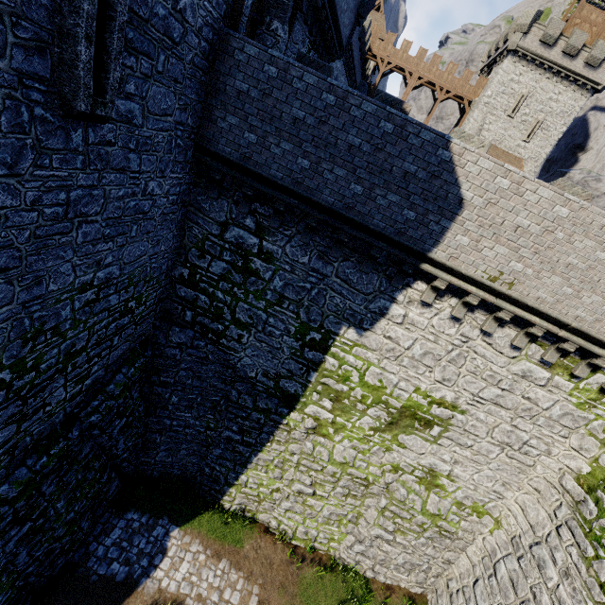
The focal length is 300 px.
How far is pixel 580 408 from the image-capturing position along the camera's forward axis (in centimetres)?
947

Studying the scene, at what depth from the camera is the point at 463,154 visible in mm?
7020

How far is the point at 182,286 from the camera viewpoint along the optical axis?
34.6ft

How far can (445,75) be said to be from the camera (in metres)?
36.5

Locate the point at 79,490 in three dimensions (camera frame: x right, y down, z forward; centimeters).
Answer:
(-689, 581, 937)

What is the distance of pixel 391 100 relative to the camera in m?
10.4

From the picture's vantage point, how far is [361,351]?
33.4 ft

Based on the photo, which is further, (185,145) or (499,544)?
(499,544)

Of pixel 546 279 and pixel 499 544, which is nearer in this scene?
pixel 546 279

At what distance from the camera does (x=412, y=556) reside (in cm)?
1284

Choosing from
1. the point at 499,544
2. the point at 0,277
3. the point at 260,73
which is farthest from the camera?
the point at 499,544

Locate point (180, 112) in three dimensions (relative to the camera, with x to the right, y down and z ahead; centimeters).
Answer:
(-284, -439, 701)

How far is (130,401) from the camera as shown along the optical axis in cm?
1045

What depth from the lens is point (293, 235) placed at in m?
9.06

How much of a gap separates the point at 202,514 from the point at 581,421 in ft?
46.5

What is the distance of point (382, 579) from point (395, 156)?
54.2ft

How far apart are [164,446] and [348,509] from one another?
8001 mm

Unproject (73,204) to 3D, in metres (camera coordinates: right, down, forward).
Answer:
(-4.12, -1.76, 5.44)

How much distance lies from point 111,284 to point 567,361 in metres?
12.9

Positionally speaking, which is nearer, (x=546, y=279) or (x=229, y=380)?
(x=546, y=279)

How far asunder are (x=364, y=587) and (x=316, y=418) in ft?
25.5

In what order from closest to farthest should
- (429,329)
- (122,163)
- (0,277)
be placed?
(0,277), (122,163), (429,329)

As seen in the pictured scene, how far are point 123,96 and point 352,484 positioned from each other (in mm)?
13931
